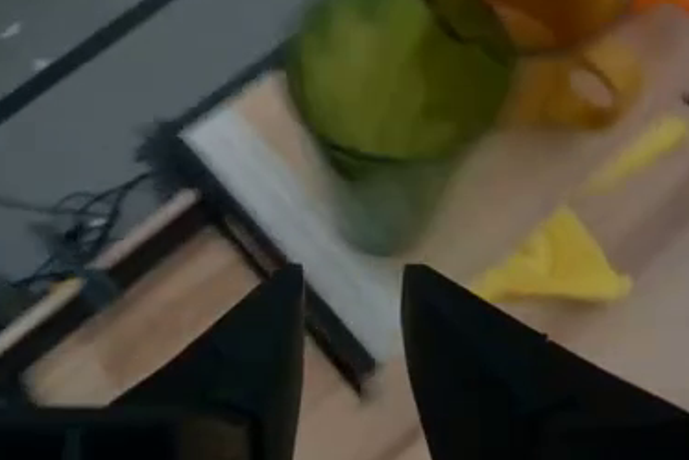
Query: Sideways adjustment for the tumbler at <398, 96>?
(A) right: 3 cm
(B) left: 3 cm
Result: (A)
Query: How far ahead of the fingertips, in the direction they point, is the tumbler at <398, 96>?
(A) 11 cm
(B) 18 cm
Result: (B)
